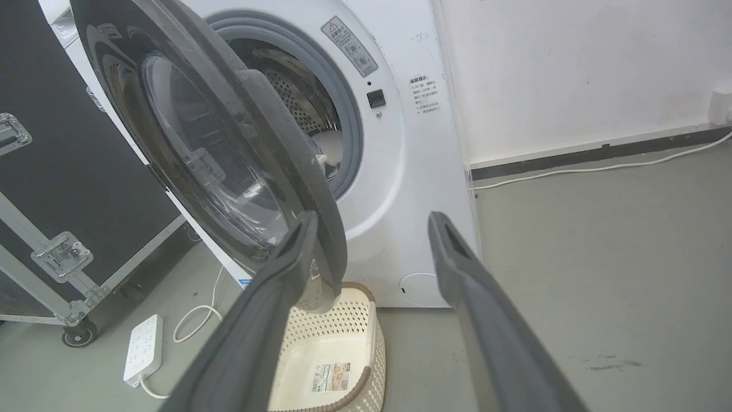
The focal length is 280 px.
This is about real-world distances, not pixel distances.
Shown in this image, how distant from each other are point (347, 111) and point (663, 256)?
0.698m

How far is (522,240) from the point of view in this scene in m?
0.711

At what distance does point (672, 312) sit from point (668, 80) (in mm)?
619

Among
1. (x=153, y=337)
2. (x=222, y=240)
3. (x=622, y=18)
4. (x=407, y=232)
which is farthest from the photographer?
(x=153, y=337)

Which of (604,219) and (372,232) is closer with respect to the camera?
(372,232)

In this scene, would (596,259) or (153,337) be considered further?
(153,337)

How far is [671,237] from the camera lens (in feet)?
1.863

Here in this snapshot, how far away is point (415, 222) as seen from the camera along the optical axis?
478 millimetres

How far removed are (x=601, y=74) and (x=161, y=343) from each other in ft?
4.903

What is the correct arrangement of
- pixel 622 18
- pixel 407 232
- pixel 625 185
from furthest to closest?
pixel 625 185, pixel 622 18, pixel 407 232

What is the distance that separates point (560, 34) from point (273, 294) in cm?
93.3

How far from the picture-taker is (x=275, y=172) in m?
0.205

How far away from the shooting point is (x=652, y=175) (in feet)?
2.362

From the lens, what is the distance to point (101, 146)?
98.7cm

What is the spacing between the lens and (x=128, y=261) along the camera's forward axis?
3.367ft

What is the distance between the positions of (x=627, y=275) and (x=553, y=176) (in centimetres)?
40.1

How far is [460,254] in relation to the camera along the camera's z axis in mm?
90

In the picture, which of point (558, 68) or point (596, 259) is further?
point (558, 68)

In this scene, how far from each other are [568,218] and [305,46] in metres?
0.741

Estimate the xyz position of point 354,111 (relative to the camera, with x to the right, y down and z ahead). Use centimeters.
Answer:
(-1.3, -13.4, 40.9)

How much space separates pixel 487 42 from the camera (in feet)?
2.455

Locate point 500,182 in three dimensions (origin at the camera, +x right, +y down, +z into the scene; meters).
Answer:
(0.459, -0.072, 0.938)

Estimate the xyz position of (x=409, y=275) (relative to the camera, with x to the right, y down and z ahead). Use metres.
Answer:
(0.092, 0.144, 0.562)
